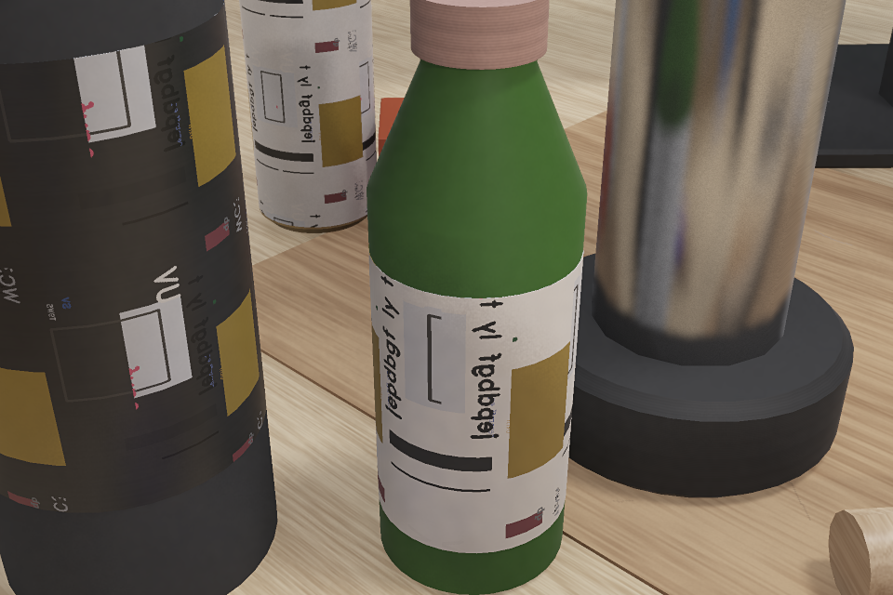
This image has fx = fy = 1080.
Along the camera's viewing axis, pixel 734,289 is 305 mm out.
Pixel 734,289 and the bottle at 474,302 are 98 mm apart.
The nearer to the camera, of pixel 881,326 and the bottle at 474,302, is the bottle at 474,302.
